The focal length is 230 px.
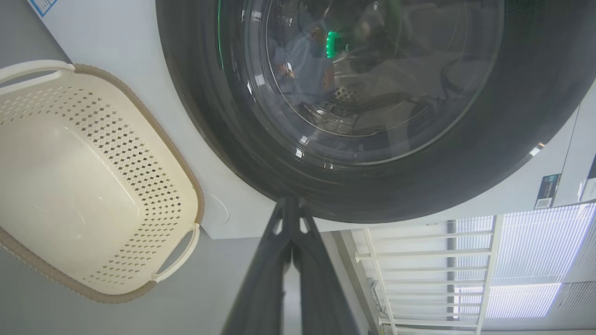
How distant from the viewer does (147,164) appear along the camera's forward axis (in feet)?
1.322

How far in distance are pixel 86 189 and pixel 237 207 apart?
25.6cm

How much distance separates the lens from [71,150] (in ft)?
1.172

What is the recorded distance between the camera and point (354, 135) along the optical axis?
1.117 feet

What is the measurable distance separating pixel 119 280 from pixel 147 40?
34.7 centimetres

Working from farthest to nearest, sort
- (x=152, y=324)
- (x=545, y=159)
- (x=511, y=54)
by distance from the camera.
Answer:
(x=152, y=324) → (x=545, y=159) → (x=511, y=54)

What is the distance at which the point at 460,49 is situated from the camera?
0.816 ft

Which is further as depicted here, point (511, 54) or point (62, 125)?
point (62, 125)

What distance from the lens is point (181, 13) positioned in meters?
0.247

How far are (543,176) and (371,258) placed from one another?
136.5 cm

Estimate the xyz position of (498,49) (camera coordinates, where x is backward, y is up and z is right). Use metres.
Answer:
(-0.226, 0.117, 0.207)

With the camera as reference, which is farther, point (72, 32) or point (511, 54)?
point (72, 32)

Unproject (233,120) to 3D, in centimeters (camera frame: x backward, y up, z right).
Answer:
(-31.5, 5.7, -9.0)

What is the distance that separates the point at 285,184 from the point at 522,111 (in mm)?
303

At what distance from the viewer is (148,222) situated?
43.5cm

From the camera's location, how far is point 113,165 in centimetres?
40.7

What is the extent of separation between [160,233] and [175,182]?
0.312 feet

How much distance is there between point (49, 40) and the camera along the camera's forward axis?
34.4cm

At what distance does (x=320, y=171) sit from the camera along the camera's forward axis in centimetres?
35.3

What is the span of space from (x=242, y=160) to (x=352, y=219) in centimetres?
20.0

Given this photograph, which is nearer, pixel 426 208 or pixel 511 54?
pixel 511 54

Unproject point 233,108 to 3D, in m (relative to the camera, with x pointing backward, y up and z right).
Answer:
(-0.308, 0.072, -0.087)

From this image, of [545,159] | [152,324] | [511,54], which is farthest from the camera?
[152,324]
